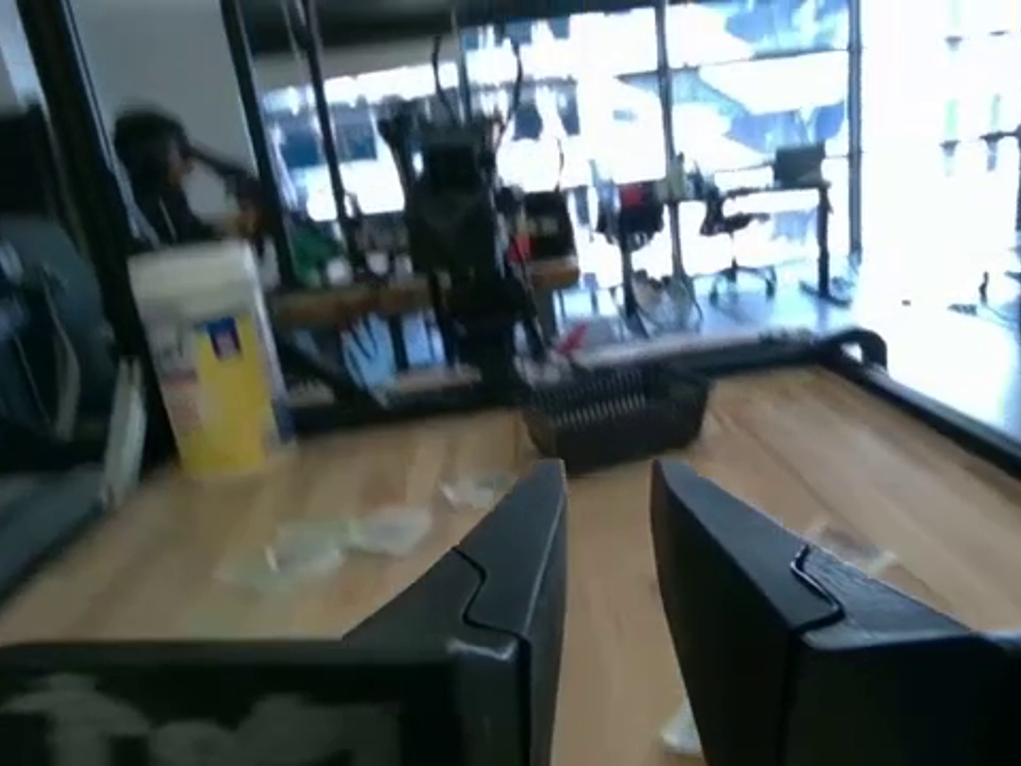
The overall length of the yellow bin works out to 211 millimetres.
